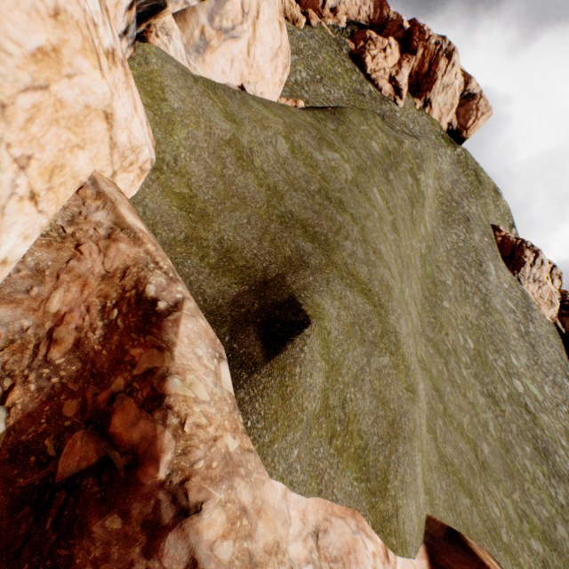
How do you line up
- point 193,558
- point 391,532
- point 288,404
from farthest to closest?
point 391,532 → point 288,404 → point 193,558

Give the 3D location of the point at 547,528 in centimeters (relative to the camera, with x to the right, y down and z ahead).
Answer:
(1361, 1265, 1474)

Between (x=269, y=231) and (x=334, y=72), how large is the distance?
44907 millimetres

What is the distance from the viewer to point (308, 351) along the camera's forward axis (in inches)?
274

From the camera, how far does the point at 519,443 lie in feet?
60.7

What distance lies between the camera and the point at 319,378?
7379 millimetres

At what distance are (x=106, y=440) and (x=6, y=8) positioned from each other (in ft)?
19.5

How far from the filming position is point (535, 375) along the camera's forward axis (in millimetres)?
26797

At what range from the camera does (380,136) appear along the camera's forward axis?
2403 centimetres

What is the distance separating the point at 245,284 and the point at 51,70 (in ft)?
18.4

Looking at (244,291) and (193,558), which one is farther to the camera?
(244,291)

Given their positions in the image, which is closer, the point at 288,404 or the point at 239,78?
the point at 288,404

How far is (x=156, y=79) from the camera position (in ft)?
30.3

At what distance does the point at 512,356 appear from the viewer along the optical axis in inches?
1024

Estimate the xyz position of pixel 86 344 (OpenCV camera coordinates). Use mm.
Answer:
(-3558, 1079, 5117)

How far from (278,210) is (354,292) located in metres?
4.22

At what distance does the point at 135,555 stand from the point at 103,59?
8114 mm

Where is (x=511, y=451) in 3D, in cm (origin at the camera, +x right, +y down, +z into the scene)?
(1391, 1021, 1742)

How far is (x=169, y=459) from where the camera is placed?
400cm

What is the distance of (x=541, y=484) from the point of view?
16938 millimetres

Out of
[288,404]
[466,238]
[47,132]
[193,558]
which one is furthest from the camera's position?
[466,238]

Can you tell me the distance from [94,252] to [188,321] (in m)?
2.35

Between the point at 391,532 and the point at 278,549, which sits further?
the point at 391,532
